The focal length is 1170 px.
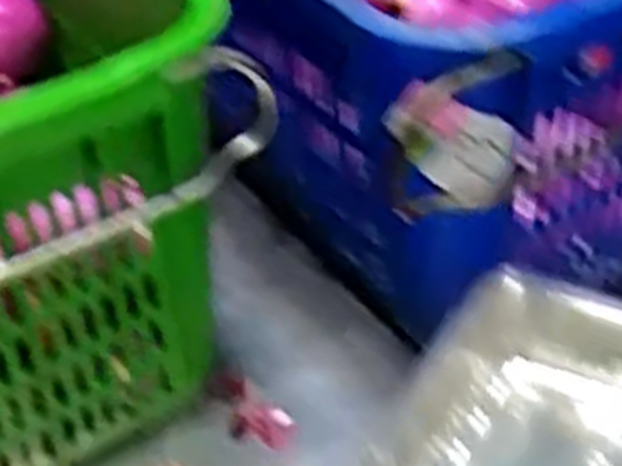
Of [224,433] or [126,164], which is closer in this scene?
[126,164]

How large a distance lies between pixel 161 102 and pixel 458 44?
0.524 ft

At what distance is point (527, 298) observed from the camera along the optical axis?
0.696 m

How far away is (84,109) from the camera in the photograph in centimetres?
59.3

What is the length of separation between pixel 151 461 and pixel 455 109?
0.993 ft

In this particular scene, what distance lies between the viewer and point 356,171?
2.502 ft

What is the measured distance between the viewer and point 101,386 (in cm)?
74.4

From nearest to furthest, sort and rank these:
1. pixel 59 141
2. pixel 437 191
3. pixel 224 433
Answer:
pixel 59 141 → pixel 437 191 → pixel 224 433

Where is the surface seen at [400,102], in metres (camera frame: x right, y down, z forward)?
(0.050, -0.074, 0.655)

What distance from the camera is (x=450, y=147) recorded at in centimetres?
65.9

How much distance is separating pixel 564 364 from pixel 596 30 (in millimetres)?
207

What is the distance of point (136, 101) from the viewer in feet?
2.004

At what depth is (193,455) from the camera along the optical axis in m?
0.771

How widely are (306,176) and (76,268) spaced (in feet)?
0.734

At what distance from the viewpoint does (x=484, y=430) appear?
0.672 metres

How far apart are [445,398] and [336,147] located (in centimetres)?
18.6

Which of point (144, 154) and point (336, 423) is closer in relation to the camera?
point (144, 154)

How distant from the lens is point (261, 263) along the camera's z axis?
2.955 feet

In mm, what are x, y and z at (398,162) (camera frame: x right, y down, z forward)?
(53, -42, 703)

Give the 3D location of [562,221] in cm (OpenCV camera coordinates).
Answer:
(16.4, -0.7, 75.4)

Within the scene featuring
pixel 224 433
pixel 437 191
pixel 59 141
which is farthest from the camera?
pixel 224 433

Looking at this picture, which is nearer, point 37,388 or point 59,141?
point 59,141

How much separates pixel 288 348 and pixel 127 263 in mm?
194
